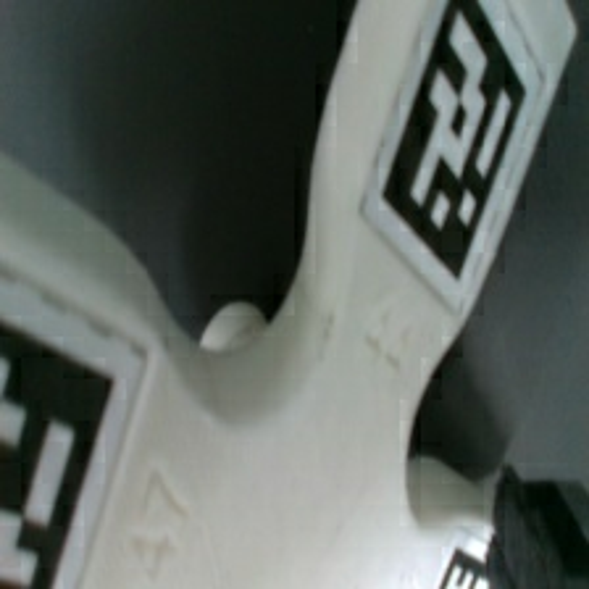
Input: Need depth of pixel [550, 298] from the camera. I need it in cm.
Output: About 9.5 cm
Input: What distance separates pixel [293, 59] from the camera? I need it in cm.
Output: About 8.4 cm
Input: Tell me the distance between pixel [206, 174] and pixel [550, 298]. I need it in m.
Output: About 0.080 m
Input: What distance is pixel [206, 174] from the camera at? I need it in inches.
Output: About 3.7 in
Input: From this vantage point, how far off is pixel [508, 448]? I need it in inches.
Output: About 4.3 in
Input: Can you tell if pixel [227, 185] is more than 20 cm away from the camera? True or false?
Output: False
